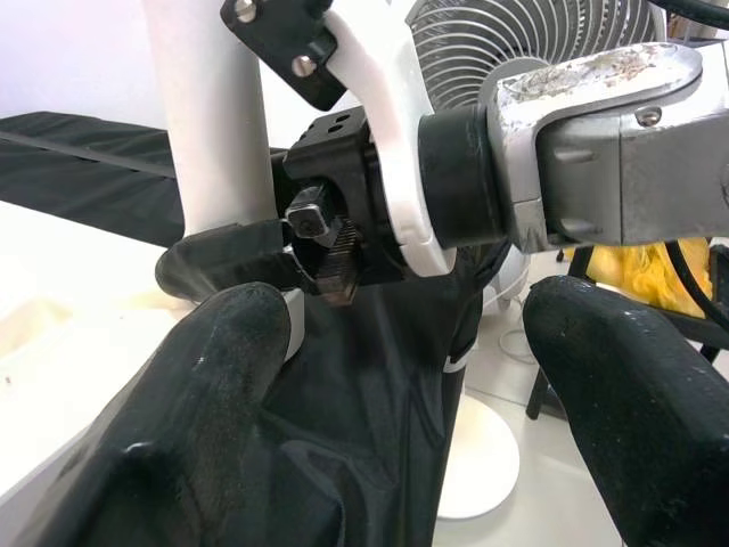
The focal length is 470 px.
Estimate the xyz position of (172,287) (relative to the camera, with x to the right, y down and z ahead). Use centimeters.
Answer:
(-7.4, 0.4, 17.5)

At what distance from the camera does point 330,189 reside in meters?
0.140

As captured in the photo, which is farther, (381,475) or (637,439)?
(381,475)

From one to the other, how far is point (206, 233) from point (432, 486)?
124mm

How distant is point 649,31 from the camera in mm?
354

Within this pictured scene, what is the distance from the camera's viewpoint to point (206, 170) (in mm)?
158

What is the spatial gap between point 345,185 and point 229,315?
2.71 inches

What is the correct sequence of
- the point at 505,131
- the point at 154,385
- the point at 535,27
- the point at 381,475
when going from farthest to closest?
the point at 535,27
the point at 381,475
the point at 505,131
the point at 154,385

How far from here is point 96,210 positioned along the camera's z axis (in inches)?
10.77

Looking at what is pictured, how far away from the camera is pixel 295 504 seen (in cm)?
15.2

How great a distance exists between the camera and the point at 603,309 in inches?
3.00

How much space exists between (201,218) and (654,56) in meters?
0.146

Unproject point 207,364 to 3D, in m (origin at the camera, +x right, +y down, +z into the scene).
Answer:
(-0.023, 0.013, 0.068)

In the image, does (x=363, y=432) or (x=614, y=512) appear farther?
(x=363, y=432)

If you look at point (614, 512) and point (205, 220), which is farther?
point (205, 220)

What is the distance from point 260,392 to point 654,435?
2.40 inches

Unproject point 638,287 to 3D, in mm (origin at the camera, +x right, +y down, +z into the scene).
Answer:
(516, 18, 874)

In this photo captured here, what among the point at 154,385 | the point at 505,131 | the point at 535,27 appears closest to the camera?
the point at 154,385

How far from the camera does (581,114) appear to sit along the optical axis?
113 millimetres

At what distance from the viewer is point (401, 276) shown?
156 mm

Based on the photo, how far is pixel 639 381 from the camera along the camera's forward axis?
65 millimetres

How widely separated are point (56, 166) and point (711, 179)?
39.5 cm
